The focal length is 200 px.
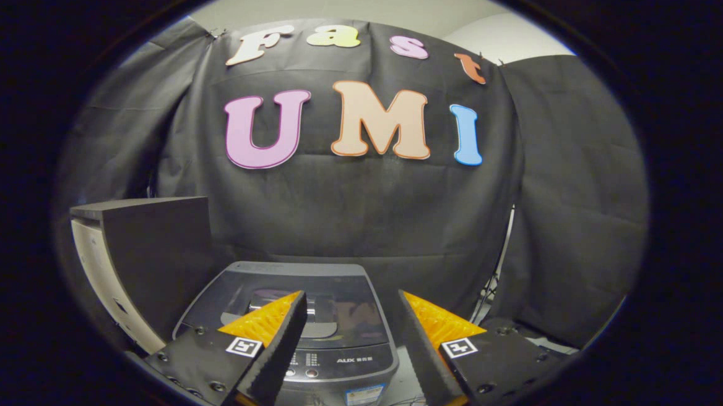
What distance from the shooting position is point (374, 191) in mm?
630

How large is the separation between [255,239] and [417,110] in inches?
29.32

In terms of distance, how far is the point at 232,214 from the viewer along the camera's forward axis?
58.9 cm

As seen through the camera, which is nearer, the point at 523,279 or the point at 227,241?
the point at 227,241

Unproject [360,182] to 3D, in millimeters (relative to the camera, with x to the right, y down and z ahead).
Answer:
(-3, -72, 618)

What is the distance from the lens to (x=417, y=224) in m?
0.67

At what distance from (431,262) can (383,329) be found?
0.49 metres

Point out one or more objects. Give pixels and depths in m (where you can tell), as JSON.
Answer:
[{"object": "grey top-loading washing machine", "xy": [304, 283], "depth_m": 0.399}, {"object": "dark box-like cabinet", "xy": [156, 258]}]

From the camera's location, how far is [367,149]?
0.59 m

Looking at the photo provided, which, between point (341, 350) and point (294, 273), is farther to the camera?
point (294, 273)

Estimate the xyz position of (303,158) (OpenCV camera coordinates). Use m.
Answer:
(-0.173, -0.156, 0.581)

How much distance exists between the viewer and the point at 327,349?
8.46 inches

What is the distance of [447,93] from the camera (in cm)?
64.0

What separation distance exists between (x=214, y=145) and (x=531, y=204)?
139.1 centimetres

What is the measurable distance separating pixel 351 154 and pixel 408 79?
42.1 cm

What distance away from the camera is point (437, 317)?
95 mm

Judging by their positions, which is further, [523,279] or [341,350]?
[523,279]

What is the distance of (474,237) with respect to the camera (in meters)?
0.73
